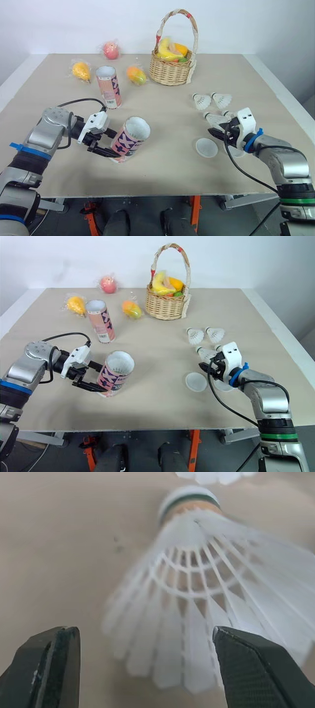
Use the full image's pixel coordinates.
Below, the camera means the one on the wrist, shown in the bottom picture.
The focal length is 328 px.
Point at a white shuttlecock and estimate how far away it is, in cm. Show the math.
Location: (214, 598)
Edges: (135, 563), (305, 657)
Size in the image = √((305 − 135)² + (657 − 563)²) = 194 px
Real size ≈ 6.7 cm
Distance from the camera = focal length × real size ÷ size in the image = 328 × 6.7 ÷ 194 = 11.3 cm
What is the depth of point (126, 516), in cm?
13.9
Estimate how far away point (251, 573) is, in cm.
12.5
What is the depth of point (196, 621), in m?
0.117
